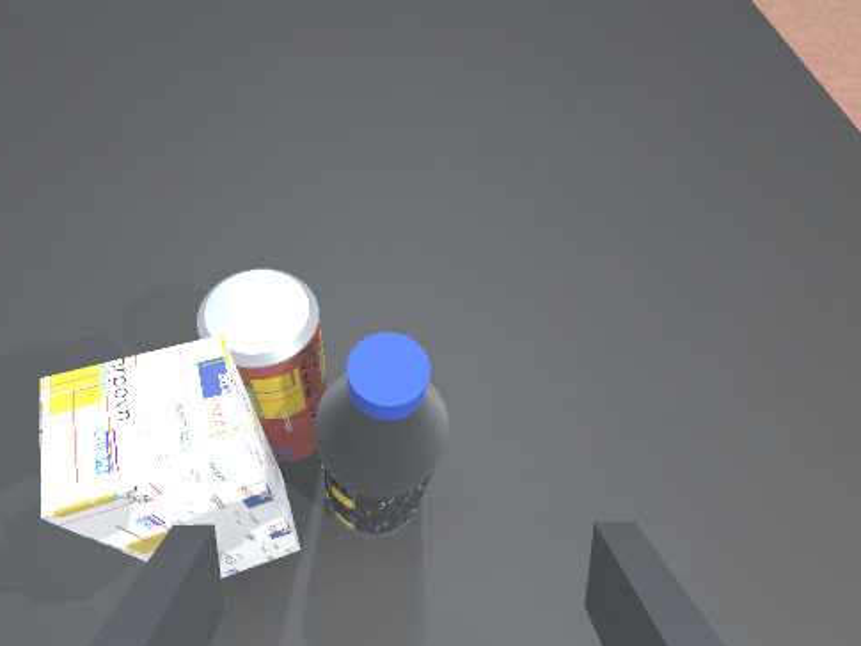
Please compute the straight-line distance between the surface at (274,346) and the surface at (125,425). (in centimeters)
7 cm
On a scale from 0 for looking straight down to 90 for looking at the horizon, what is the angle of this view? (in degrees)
34 degrees
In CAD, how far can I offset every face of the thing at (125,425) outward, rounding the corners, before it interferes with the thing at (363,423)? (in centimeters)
2 cm
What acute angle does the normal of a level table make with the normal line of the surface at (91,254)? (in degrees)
0 degrees
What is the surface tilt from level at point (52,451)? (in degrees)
1 degree
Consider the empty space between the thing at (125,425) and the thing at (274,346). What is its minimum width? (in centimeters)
1 cm
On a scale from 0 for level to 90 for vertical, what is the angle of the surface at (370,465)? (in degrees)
63 degrees
